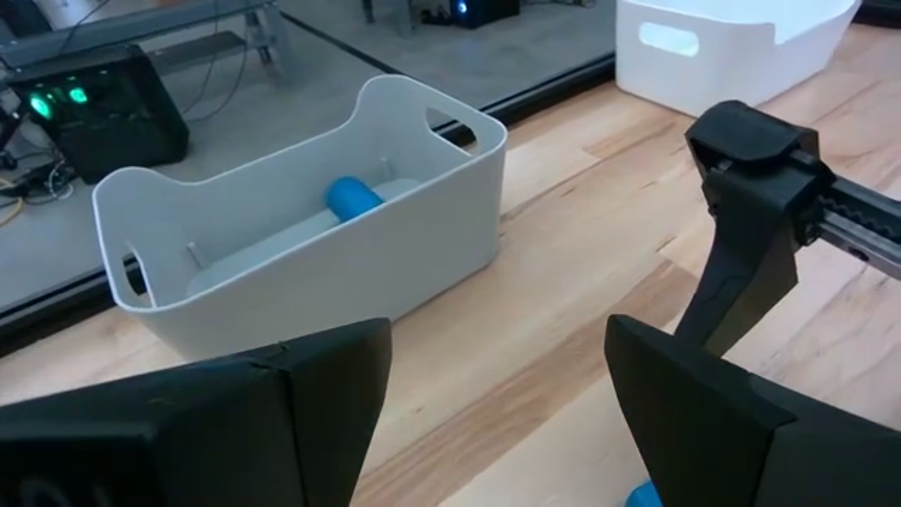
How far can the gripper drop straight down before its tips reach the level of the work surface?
4.3 inches
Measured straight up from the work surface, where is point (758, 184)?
4.3 inches
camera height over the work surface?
7.9 inches
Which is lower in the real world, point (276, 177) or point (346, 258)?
Point (276, 177)
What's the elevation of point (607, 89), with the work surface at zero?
0.0 inches
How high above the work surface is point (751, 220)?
4.0 inches
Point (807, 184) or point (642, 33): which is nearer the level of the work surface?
Point (642, 33)
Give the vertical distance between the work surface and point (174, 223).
1.7 inches
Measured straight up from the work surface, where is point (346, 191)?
0.9 inches
